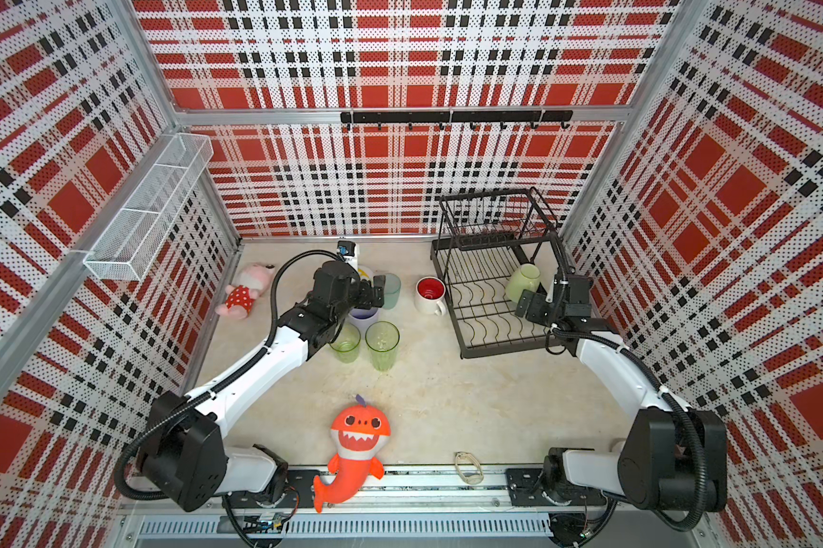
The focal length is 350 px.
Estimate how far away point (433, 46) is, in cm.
80.4
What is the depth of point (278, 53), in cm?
81.3
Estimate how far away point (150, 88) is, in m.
0.838
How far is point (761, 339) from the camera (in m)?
0.623
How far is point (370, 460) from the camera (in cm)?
73.4
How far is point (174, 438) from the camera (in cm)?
45.3
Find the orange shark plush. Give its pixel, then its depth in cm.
(358, 432), 75.5 cm
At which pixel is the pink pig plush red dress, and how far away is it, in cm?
(241, 296), 100.3 cm
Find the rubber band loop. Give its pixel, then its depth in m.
(472, 480), 0.744 m
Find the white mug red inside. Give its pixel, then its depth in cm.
(431, 291), 106.6 cm
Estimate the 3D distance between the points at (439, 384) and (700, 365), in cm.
56.5
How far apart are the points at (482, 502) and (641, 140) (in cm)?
96.9
